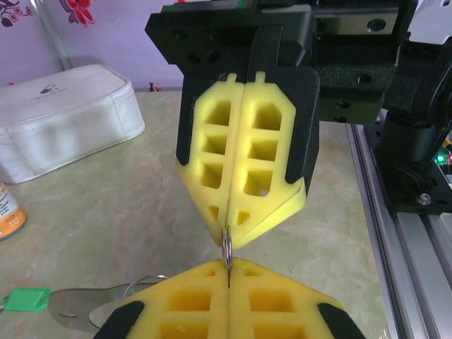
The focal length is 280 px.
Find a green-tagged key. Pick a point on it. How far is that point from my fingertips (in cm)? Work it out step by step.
Where the fingertips would meet: at (229, 256), depth ~ 9.5 cm
Green-tagged key: at (25, 299), depth ~ 26.7 cm
Ahead = object depth - fingertip depth = 26.7 - 9.5 = 17.2 cm
Right of the fingertips ~ -19.6 cm
Down from the fingertips ~ 9.7 cm
Straight-line distance = sqrt(ahead**2 + right**2 + down**2) = sqrt(17.2**2 + (-19.6)**2 + 9.7**2) = 27.8 cm
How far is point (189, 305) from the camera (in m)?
0.073
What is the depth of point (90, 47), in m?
0.733
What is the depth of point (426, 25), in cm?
27.2
